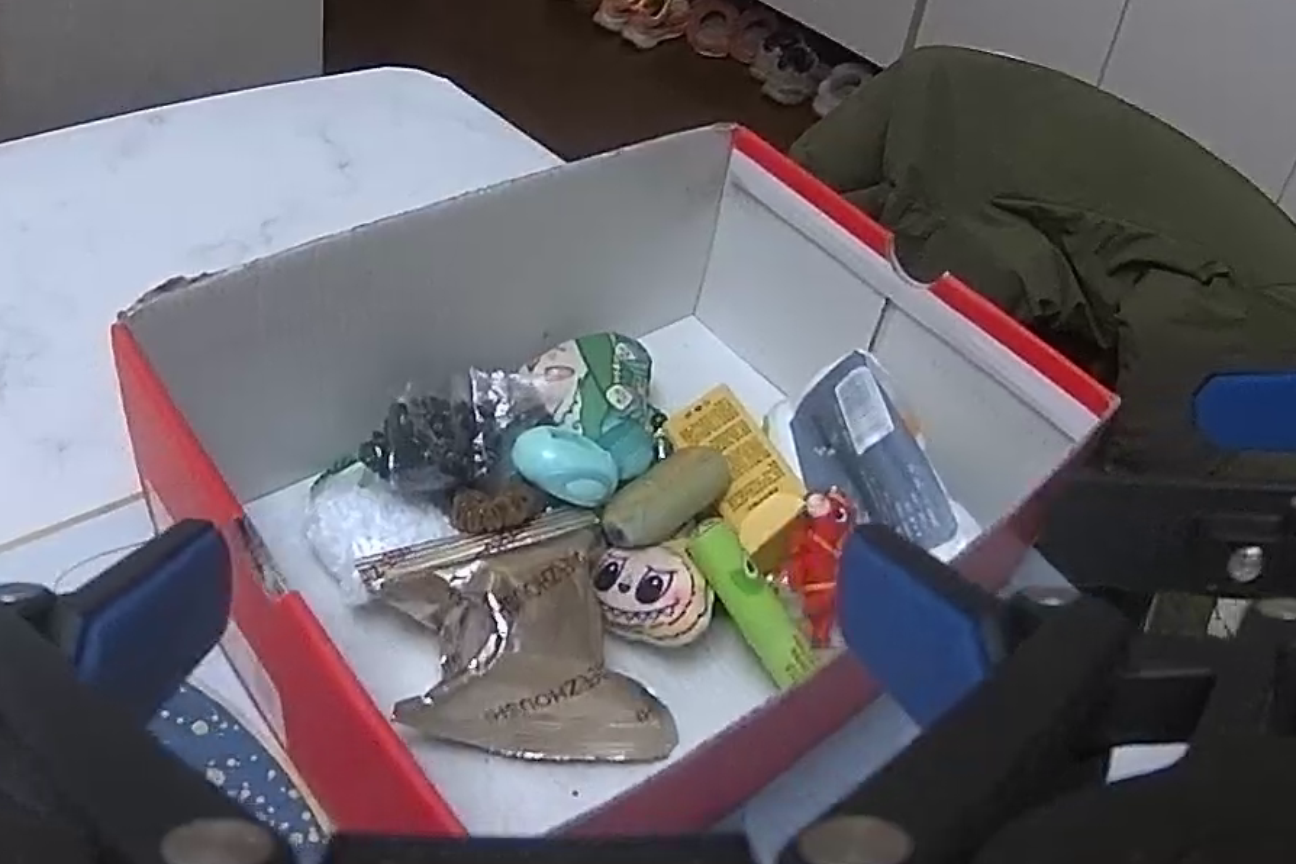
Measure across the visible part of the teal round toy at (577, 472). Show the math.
True size ≈ 3.8 cm
Edges: (520, 437), (612, 493)
Apparent size = √((612 - 520)² + (493 - 437)²) = 108 px
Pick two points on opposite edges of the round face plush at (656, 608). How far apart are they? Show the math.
True size ≈ 3.5 cm
Edges: (650, 547), (661, 647)
Apparent size = √((661 - 650)² + (647 - 547)²) = 101 px
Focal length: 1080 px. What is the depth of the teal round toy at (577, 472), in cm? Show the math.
Depth = focal length · true size / apparent size = 1080 · 3.8 / 108 = 38.0 cm
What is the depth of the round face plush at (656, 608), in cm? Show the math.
Depth = focal length · true size / apparent size = 1080 · 3.5 / 101 = 37.4 cm
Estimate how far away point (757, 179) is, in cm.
46.3
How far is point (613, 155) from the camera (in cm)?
43.4
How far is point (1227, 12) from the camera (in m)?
1.520
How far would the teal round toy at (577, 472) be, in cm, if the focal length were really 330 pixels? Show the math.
Depth = focal length · true size / apparent size = 330 · 3.8 / 108 = 11.6 cm
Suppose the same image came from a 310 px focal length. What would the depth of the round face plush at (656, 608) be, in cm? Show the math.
Depth = focal length · true size / apparent size = 310 · 3.5 / 101 = 10.7 cm
